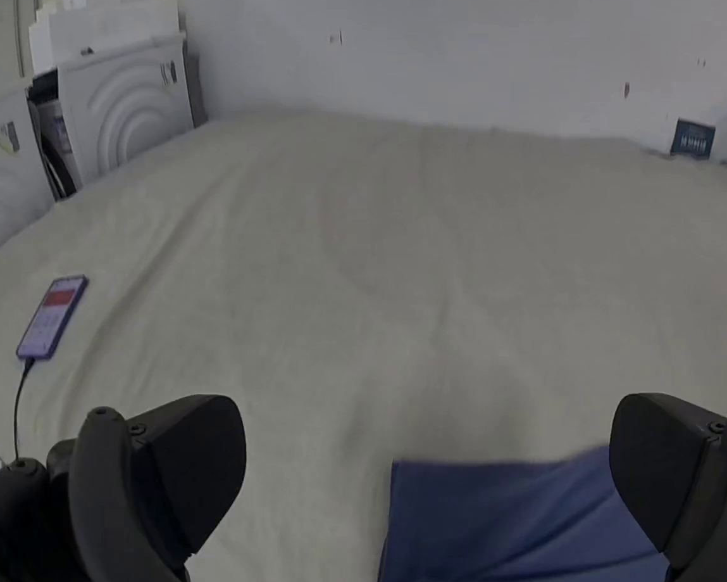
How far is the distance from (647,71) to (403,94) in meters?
0.834

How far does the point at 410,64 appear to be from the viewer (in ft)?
3.224

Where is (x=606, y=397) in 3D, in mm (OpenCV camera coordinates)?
(236, 119, 298)

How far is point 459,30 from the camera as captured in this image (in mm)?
862

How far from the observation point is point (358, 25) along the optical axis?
3.094ft

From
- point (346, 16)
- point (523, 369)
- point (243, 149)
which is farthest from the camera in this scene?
point (346, 16)

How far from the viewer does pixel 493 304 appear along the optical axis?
409 millimetres

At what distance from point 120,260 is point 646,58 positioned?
1.445 meters

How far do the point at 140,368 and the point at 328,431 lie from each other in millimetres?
229

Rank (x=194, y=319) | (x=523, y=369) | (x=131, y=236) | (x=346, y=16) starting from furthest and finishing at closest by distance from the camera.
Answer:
(x=346, y=16) → (x=131, y=236) → (x=194, y=319) → (x=523, y=369)

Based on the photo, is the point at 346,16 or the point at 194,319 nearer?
the point at 194,319

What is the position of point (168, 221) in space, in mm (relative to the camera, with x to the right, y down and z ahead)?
(-355, -108, 587)

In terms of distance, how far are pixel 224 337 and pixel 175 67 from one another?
3.906ft

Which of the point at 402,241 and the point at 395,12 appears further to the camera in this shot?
the point at 395,12

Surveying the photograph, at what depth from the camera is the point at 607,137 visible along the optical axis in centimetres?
91.4

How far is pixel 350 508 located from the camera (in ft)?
0.855

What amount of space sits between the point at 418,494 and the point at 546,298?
0.281 m

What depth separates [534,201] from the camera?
1.915 feet

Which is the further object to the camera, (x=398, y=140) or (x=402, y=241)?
(x=398, y=140)

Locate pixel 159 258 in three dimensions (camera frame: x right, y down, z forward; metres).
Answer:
(-0.319, -0.038, 0.510)

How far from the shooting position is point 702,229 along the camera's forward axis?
46.8cm

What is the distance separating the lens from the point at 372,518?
0.830 ft

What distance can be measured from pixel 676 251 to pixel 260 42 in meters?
1.399
